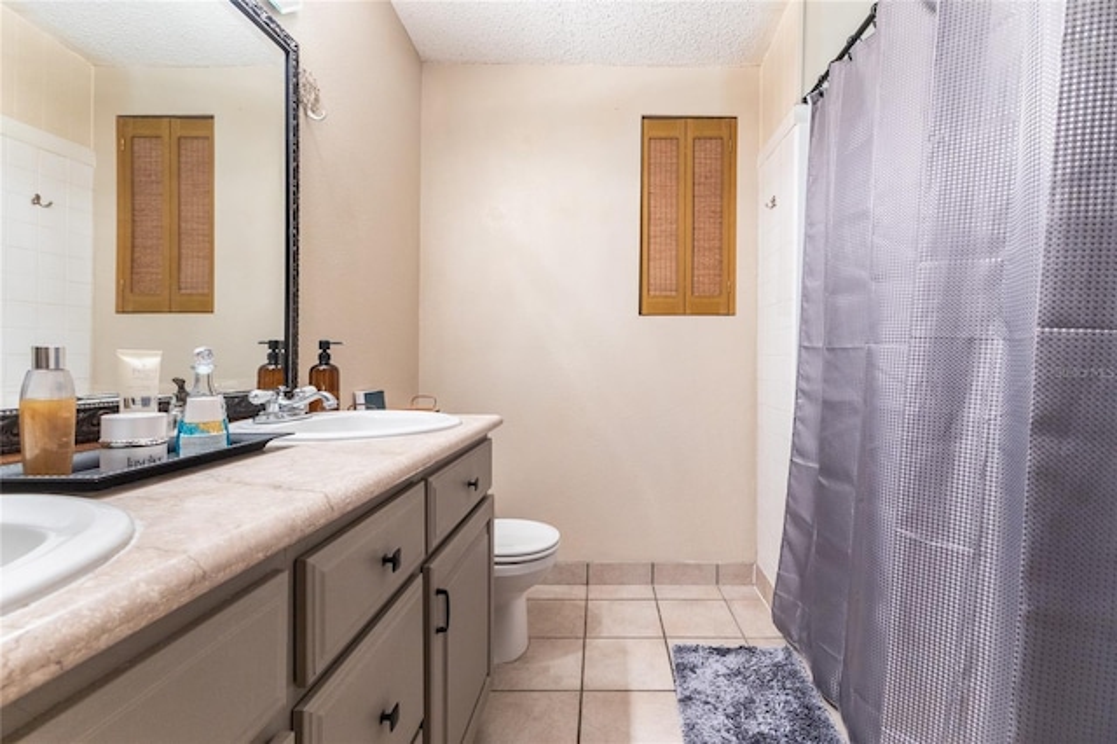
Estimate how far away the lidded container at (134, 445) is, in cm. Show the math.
Edge pixels: (99, 441), (168, 441)
True size ≈ 9.1 cm
Size in the image = 168 - 99 = 69 px
Focal length ≈ 570 px
Depth = focal length × true size / size in the image = 570 × 9.1 / 69 = 75.2 cm
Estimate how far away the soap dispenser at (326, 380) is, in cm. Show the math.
Edge pixels: (325, 339), (322, 410)
True size ≈ 19.9 cm
Size in the image = √((325 - 322)² + (410 - 339)²) = 71 px
Depth = focal length × true size / size in the image = 570 × 19.9 / 71 = 159.8 cm
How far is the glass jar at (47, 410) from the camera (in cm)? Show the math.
Edge pixels: (47, 346), (47, 476)
True size ≈ 15.9 cm
Size in the image = 476 - 346 = 130 px
Depth = focal length × true size / size in the image = 570 × 15.9 / 130 = 69.7 cm
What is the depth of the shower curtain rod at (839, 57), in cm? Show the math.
Edge pixels: (878, 4), (804, 103)
True size ≈ 34.6 cm
Size in the image = √((878 - 804)² + (103 - 4)²) = 124 px
Depth = focal length × true size / size in the image = 570 × 34.6 / 124 = 159.0 cm
